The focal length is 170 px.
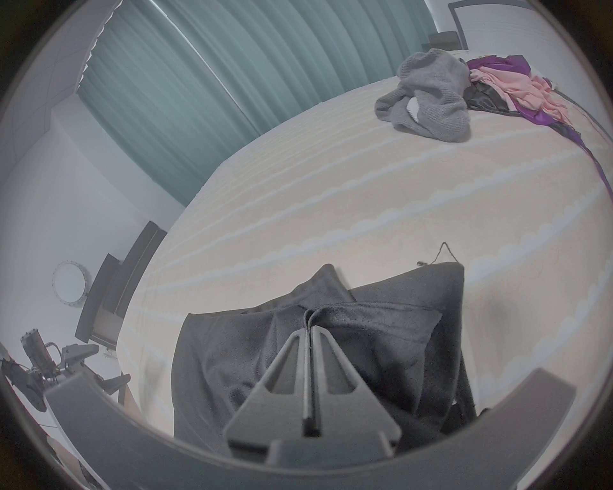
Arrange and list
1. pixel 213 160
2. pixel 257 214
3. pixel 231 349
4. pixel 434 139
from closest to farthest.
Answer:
1. pixel 231 349
2. pixel 434 139
3. pixel 257 214
4. pixel 213 160

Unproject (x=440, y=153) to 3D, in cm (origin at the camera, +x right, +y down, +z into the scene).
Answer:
(17.1, -11.7, 15.7)

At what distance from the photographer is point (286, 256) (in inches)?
7.34

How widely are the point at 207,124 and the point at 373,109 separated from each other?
155.4 cm

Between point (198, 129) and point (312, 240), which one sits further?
point (198, 129)

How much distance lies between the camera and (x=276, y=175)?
34.3 centimetres

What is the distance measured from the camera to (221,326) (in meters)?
0.15

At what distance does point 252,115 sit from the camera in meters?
1.14

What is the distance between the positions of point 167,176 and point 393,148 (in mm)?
2466

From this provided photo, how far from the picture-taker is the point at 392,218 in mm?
146

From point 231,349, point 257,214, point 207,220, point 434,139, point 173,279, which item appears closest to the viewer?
point 231,349

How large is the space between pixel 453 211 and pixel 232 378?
24.0 centimetres

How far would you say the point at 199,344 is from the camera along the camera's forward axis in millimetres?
153

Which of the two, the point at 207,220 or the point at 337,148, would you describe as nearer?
the point at 337,148

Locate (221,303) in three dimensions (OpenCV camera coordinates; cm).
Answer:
(-11.0, 7.5, 19.4)

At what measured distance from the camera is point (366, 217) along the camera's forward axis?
0.16 m

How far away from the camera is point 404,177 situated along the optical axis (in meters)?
0.17

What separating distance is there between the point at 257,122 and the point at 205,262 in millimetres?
1431

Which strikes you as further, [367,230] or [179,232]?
[179,232]

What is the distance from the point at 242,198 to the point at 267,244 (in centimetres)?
21.1

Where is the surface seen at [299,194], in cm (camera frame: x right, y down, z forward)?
(-0.9, -7.9, 24.9)

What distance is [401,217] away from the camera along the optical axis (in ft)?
0.47

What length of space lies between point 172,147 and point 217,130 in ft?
2.06
